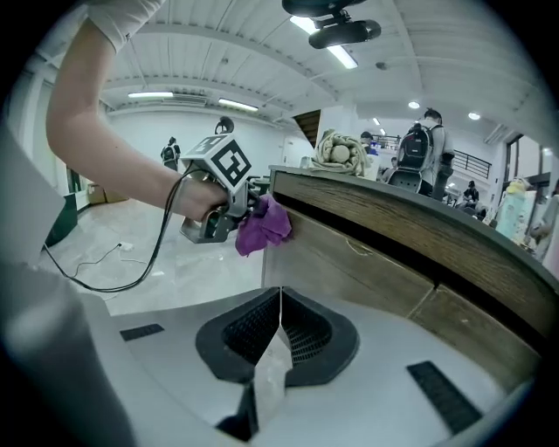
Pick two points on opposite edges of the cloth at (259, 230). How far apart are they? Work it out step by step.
Physical size ≈ 13.8 cm
Edges: (238, 251), (283, 208)
Apparent size = √((283 − 238)² + (251 − 208)²) = 62 px
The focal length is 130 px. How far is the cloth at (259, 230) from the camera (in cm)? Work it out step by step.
Depth = focal length × physical size ÷ apparent size = 130 × 13.8 ÷ 62 = 28.9 cm
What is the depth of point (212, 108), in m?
3.078
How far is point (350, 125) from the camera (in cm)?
229.3
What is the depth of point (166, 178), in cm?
13.7
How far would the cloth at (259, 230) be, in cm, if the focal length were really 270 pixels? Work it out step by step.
Depth = focal length × physical size ÷ apparent size = 270 × 13.8 ÷ 62 = 60.1 cm
